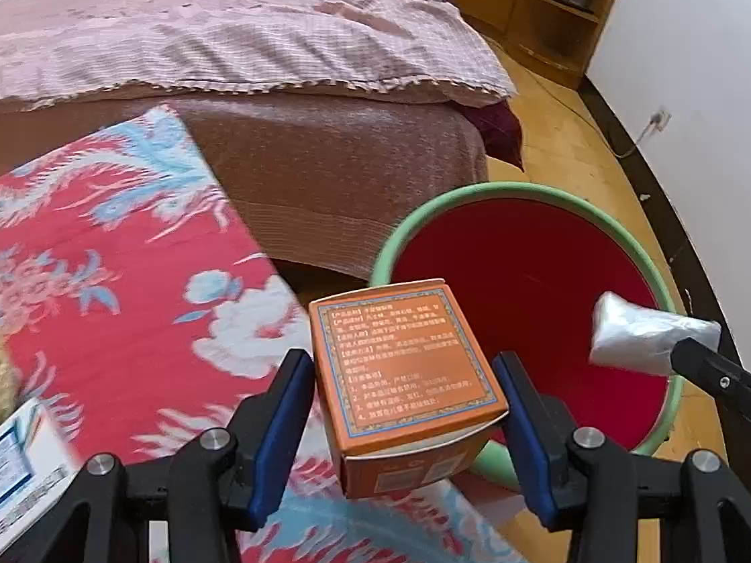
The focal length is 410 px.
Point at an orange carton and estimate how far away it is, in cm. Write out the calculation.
Location: (402, 380)
Edge pixels: (322, 404), (491, 368)
Apparent size = √((491 - 322)² + (404 - 368)²) = 173 px
Physical size ≈ 4.5 cm
Distance from the camera = focal length · physical size / apparent size = 410 · 4.5 / 173 = 10.7 cm
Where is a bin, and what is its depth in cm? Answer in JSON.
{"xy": [411, 225], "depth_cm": 29.3}
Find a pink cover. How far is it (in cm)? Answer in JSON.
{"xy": [197, 18], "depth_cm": 60.1}
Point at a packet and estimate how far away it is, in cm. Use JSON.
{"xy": [647, 337], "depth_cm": 18.2}
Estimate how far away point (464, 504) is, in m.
0.154
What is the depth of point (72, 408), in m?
0.142
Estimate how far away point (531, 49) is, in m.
2.138
